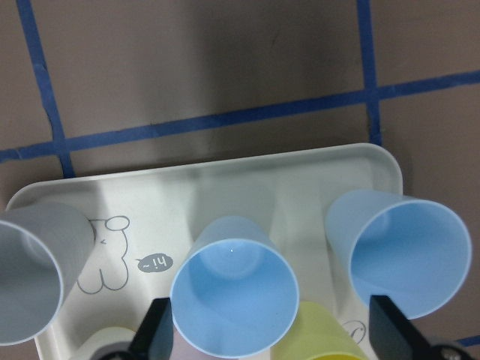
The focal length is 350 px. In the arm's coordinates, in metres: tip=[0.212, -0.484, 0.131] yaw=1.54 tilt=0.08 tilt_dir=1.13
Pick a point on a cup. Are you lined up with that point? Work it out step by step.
Cup: pixel (244, 299)
Where the gripper would land: (247, 229)
Error right in the picture ~ -0.006 m
Error up in the picture ~ -0.040 m
Picture right, in the arm's axes = (cos(yaw), sin(yaw)) = (cos(1.54), sin(1.54)) = (0.031, 1.000)
Picture up, in the arm's axes = (-sin(yaw), cos(yaw)) = (-1.000, 0.031)
Move = error right * picture right + error up * picture up = -0.006 * (0.031, 1.000) + (-0.040) * (-1.000, 0.031) = (0.040, -0.007) m
New position = tip + move = (0.212, -0.484) + (0.040, -0.007) = (0.252, -0.491) m
Distance to move = sqrt(0.040**2 + (-0.007)**2) = 0.041 m
Lined up (within 0.02 m)? 0.041 >= 0.02, so no
